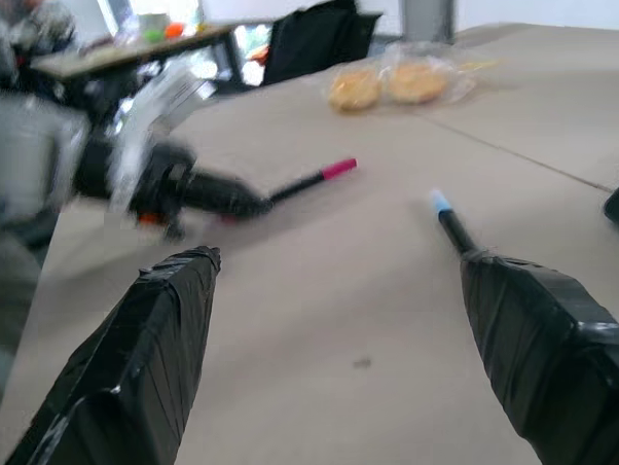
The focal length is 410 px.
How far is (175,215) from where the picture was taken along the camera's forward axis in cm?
28.0

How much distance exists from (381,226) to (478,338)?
18.7 centimetres

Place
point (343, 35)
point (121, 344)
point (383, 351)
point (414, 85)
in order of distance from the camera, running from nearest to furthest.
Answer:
point (121, 344)
point (383, 351)
point (414, 85)
point (343, 35)

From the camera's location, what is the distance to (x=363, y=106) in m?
0.48

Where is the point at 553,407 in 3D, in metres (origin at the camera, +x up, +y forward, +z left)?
(-0.029, 0.067, -0.040)

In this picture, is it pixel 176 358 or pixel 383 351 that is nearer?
pixel 176 358

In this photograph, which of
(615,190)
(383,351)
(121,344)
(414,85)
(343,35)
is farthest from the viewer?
(343,35)

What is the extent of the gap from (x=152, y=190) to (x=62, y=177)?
0.05 meters

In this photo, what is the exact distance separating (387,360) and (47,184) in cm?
21.8

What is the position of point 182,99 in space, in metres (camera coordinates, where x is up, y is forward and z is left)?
(0.084, 0.251, 0.080)

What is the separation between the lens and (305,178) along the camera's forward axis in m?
0.34

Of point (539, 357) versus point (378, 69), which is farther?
point (378, 69)

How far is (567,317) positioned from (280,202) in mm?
277

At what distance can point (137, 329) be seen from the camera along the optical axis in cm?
6.2

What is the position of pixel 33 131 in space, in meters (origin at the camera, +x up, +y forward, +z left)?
(0.059, 0.227, 0.161)

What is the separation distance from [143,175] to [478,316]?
227 millimetres

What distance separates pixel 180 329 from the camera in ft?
0.24

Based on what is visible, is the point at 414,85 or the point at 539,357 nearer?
the point at 539,357

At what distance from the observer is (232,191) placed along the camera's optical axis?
292mm

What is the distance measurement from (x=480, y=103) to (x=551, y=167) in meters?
0.16

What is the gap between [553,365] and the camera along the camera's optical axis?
0.217ft

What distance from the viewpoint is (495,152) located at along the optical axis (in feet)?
1.08

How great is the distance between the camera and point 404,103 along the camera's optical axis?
18.36 inches
